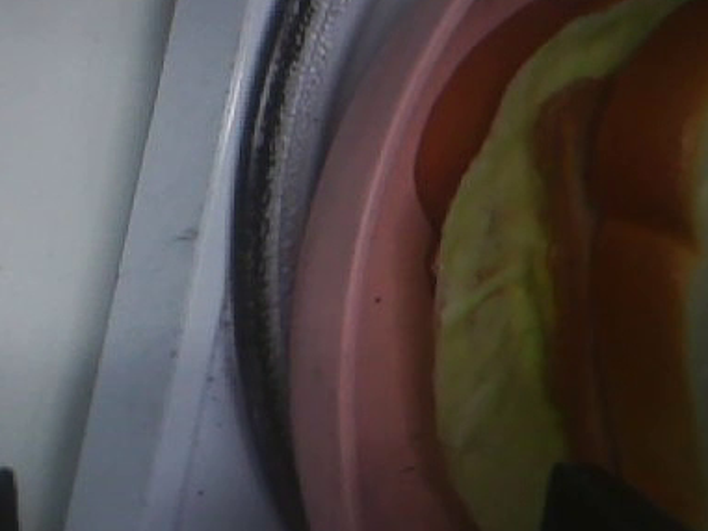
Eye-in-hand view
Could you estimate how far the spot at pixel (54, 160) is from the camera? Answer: approx. 20 cm
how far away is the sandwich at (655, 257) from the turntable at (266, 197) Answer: approx. 8 cm
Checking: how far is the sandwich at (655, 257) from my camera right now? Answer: approx. 20 cm
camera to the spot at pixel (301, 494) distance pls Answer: approx. 17 cm
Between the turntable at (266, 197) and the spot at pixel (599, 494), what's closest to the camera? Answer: the spot at pixel (599, 494)
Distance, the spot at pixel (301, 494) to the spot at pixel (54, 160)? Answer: approx. 9 cm
